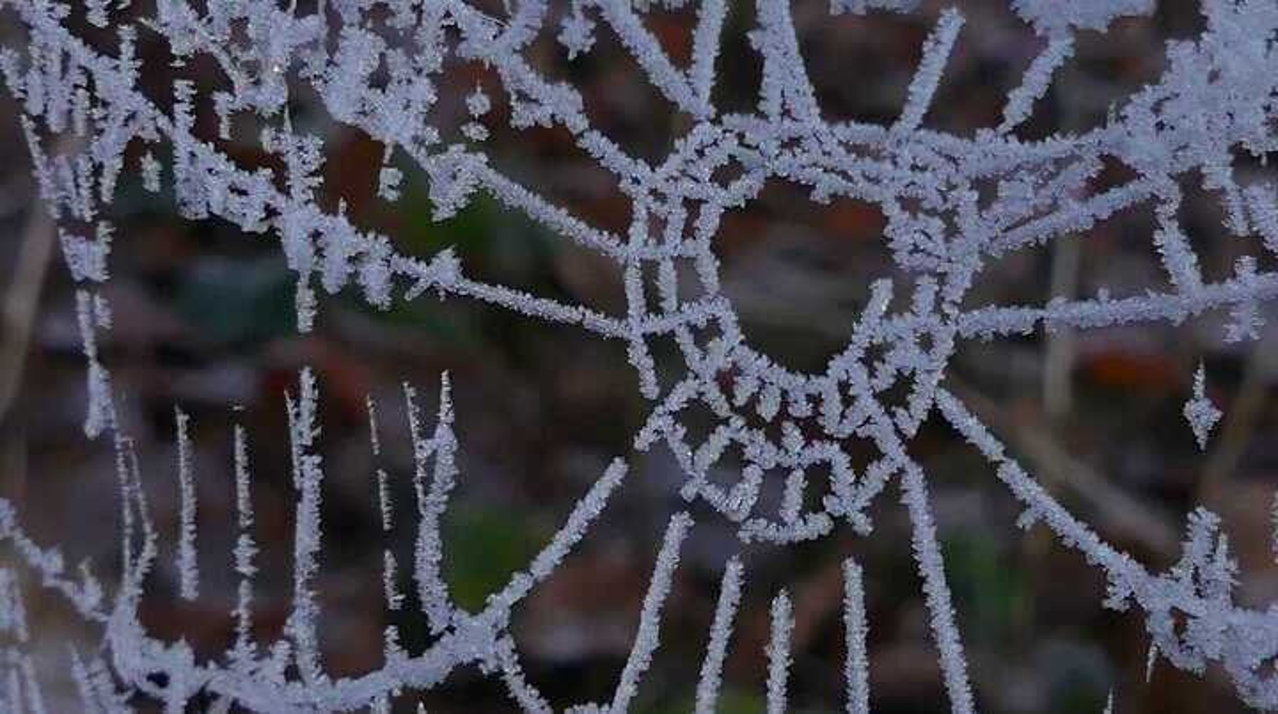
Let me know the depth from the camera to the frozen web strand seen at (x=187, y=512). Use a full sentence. The photo places the frozen web strand seen at (x=187, y=512) at a depth of 7.7 inches.
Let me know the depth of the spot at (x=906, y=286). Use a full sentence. The photo places the spot at (x=906, y=286) at a depth of 7.2 inches.
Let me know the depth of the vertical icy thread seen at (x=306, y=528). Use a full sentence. The photo places the vertical icy thread seen at (x=306, y=528) at a depth of 7.6 inches.
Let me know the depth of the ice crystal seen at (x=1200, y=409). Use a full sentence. The photo places the ice crystal seen at (x=1200, y=409) at a depth of 7.2 inches.
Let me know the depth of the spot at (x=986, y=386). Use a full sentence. The photo places the spot at (x=986, y=386) at a depth of 7.2 inches.
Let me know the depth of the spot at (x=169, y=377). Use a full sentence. The photo places the spot at (x=169, y=377) at a depth of 7.7 inches.
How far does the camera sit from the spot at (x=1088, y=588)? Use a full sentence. The spot at (x=1088, y=588) sits 7.3 inches from the camera.
